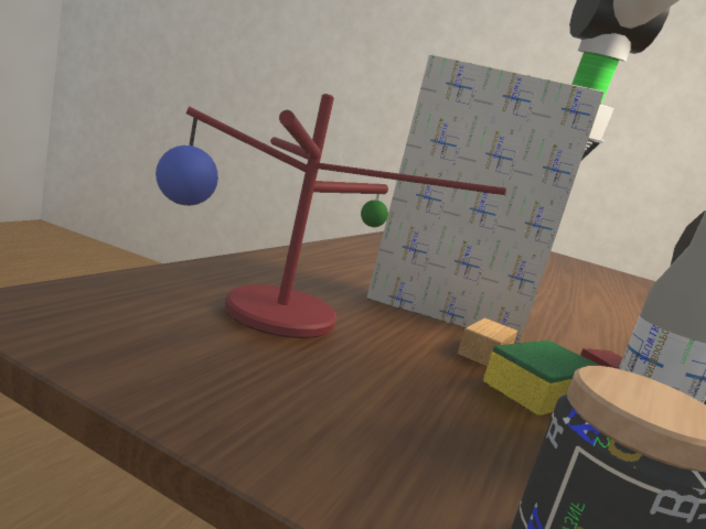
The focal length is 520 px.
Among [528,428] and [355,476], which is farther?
[528,428]

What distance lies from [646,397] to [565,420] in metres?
0.04

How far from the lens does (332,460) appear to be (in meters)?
0.32

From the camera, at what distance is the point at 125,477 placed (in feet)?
5.08

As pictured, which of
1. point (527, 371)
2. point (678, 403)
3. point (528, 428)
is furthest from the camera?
point (527, 371)

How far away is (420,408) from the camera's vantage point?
16.51 inches

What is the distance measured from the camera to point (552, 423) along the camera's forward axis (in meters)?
0.27

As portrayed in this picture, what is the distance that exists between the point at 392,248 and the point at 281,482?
406 millimetres

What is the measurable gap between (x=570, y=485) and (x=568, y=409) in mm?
35

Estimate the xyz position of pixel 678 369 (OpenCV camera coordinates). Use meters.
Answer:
(0.233, 0.075, 0.371)

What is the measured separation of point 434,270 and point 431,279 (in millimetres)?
12

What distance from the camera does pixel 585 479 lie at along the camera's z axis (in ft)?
0.78

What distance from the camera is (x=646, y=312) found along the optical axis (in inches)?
15.44

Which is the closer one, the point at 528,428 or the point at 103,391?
the point at 103,391

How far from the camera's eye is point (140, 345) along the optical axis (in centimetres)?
40.9

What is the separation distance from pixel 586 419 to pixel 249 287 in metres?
0.40

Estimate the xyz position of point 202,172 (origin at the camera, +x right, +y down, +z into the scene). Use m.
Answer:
(-0.138, -0.084, 0.474)

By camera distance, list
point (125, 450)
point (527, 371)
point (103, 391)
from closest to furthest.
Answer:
point (125, 450)
point (103, 391)
point (527, 371)

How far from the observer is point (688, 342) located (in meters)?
0.37

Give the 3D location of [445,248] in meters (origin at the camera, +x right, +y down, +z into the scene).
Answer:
(0.115, -0.020, 0.648)

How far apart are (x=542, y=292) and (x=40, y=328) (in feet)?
2.81

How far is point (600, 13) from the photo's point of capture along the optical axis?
0.84m
